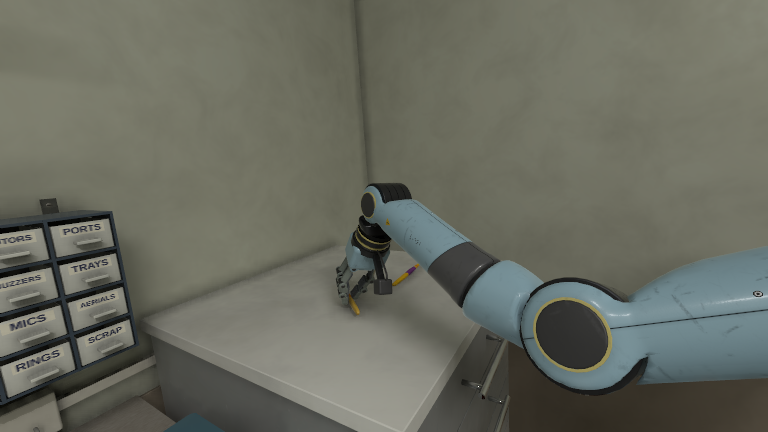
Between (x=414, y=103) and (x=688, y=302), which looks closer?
(x=688, y=302)

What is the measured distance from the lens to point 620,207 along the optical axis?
0.901 metres

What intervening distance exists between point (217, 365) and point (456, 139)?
36.69 inches

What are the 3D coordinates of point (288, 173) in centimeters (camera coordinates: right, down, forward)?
(-28.9, -12.8, 97.8)

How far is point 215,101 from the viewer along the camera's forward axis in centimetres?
78.1

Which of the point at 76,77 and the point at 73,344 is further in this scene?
the point at 76,77

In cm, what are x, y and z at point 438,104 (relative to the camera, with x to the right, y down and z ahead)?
(18.9, -38.7, 112.2)

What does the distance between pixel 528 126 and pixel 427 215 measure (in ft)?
2.357

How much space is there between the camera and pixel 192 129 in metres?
0.737

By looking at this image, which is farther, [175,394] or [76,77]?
[175,394]

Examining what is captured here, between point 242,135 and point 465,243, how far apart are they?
695mm

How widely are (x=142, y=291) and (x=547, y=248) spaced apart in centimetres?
107.0

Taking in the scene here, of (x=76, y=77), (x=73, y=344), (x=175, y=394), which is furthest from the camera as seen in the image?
(x=175, y=394)

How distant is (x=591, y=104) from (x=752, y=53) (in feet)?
1.014

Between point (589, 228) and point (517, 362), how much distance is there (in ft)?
1.710

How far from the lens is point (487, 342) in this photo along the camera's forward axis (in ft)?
2.270

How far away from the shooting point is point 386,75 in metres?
1.208

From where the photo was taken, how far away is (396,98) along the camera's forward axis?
3.944 feet

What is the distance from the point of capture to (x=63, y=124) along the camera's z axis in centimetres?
55.6

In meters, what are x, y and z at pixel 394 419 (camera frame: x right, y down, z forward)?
(0.011, 0.222, 0.353)

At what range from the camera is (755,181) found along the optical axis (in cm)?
75.7

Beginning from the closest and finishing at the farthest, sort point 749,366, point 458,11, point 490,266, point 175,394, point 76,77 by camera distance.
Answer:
point 749,366 → point 490,266 → point 76,77 → point 175,394 → point 458,11

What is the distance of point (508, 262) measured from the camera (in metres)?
0.353
